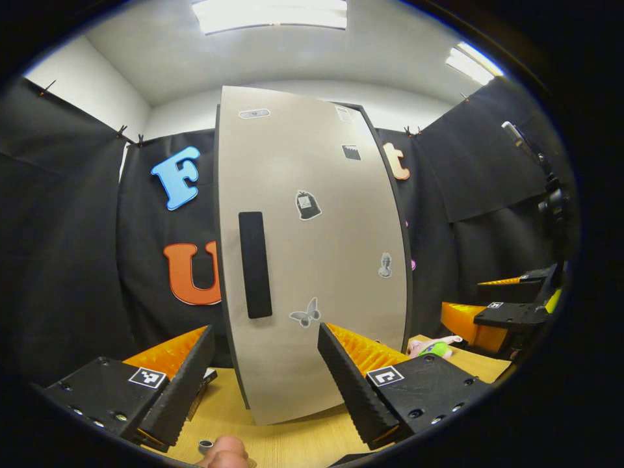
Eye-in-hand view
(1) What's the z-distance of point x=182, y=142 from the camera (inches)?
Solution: Roughly 30.8 inches.
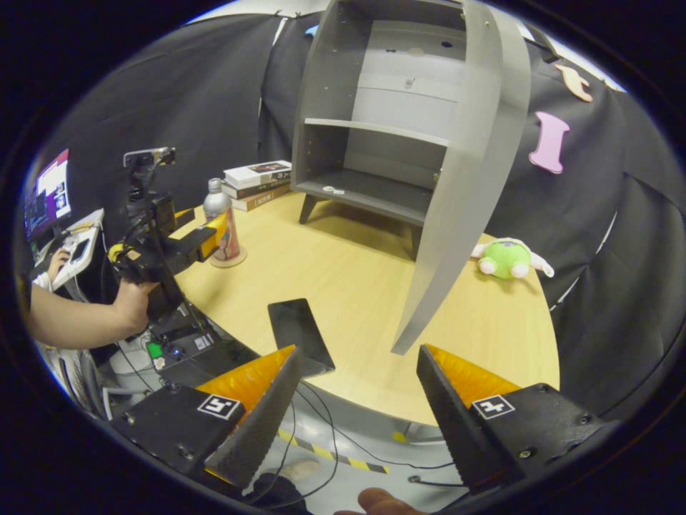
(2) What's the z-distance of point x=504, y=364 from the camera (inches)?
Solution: Roughly 11.5 inches.
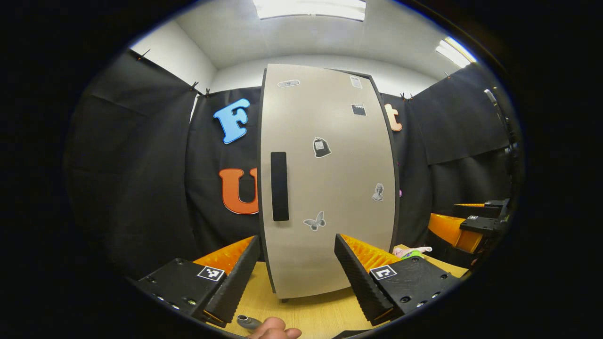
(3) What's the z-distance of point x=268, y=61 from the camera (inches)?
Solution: Roughly 37.7 inches.
